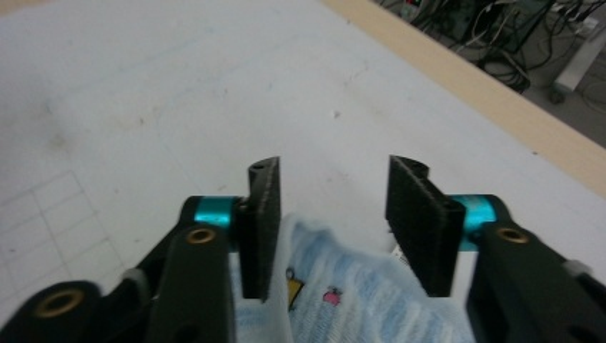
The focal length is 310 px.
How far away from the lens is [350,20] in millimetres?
305

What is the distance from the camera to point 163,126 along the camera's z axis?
0.735 feet

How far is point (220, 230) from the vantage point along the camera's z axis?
6.9 centimetres

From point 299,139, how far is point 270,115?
31 millimetres

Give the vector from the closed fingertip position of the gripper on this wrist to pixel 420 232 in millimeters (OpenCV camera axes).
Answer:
(24, 10, -28)

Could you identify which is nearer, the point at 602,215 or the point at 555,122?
the point at 602,215

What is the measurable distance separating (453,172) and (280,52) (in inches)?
6.84

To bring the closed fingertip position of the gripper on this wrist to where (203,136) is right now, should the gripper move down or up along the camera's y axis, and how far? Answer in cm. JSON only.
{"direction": "up", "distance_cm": 3.1}

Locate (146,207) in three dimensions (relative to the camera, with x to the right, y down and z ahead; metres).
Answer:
(-0.095, 0.023, 0.189)

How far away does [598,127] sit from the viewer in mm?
1121

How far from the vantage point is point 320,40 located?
0.286 meters

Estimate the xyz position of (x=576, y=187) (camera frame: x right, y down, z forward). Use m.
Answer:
(0.189, 0.012, 0.212)

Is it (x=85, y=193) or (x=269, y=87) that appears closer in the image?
(x=85, y=193)

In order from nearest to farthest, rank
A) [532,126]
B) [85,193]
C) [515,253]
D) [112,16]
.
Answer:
[515,253], [85,193], [532,126], [112,16]

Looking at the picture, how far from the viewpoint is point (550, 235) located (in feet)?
0.632

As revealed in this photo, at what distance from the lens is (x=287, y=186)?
20.2cm

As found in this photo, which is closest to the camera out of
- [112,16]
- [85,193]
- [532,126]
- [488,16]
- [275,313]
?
[275,313]

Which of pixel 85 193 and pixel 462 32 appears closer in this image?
pixel 85 193

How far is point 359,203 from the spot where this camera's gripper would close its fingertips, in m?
0.091

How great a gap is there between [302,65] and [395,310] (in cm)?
20.0

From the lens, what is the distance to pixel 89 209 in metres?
0.187

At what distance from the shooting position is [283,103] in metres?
0.242

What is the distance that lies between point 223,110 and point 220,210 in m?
0.171

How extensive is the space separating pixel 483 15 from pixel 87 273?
1543 millimetres

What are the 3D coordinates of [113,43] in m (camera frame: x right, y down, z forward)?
(-0.166, -0.112, 0.271)

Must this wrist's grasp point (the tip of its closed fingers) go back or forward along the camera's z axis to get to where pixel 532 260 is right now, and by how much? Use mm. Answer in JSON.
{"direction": "back", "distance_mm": 53}

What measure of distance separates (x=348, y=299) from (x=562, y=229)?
14.6 cm
